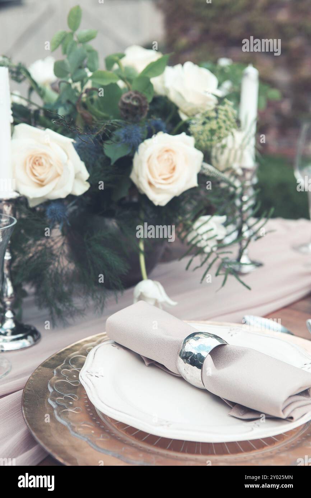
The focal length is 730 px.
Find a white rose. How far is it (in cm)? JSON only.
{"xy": [46, 165], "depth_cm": 84.2}
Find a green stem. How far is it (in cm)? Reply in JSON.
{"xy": [142, 259], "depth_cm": 91.5}
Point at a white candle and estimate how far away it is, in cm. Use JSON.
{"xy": [249, 108], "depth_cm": 107.7}
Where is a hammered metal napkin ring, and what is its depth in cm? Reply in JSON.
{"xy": [196, 355], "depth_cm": 69.1}
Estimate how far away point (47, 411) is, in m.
0.68
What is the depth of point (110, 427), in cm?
66.5
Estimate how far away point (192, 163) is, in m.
0.89
